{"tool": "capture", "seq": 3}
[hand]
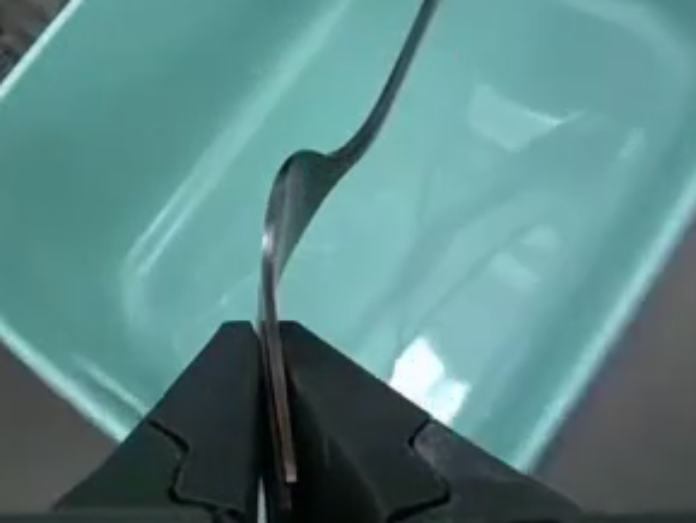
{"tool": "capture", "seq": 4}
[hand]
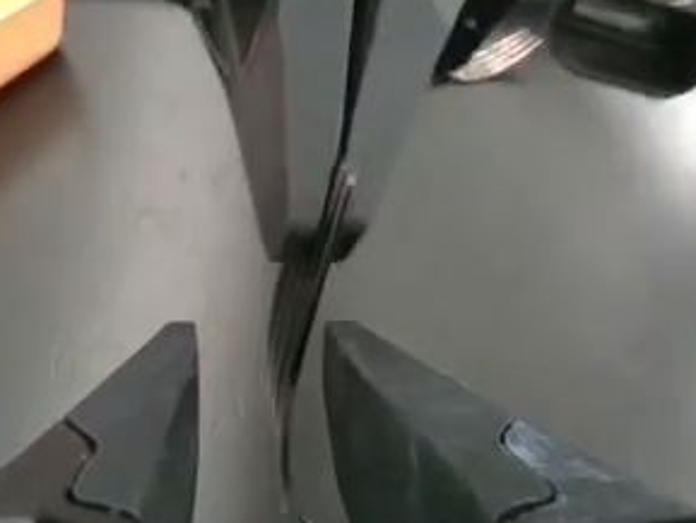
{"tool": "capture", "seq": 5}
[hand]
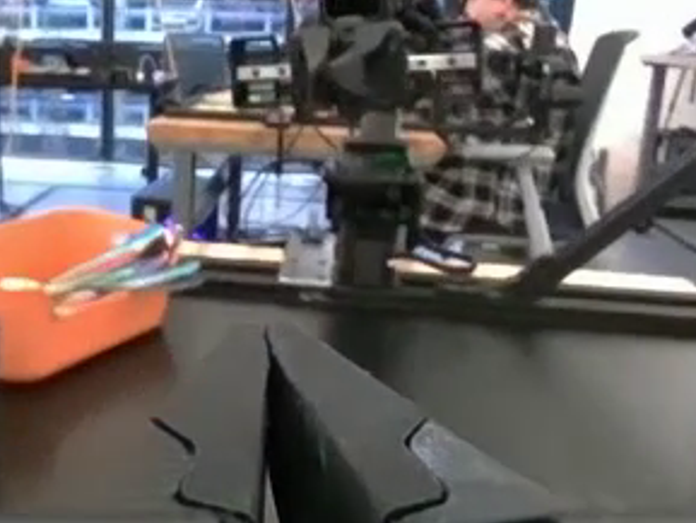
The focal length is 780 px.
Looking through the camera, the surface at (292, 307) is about 74.6 cm away.
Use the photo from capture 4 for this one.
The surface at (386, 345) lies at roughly 10.0 cm from the camera.
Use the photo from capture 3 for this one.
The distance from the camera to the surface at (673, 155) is 23.6 cm.
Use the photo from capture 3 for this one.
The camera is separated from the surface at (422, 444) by 7.3 cm.
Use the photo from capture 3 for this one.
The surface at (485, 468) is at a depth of 6.9 cm.
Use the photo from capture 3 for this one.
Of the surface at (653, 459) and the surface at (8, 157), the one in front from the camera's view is the surface at (8, 157).
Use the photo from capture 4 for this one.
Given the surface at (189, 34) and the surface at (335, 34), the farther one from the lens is the surface at (189, 34).
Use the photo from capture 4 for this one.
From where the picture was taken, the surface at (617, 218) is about 39.9 cm away.
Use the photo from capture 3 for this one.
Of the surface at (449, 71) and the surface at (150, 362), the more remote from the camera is the surface at (449, 71).
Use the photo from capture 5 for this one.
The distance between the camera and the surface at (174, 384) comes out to 57.2 cm.
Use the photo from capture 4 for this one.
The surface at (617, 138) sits 44.9 cm from the camera.
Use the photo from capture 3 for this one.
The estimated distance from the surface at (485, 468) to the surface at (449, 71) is 20.4 cm.
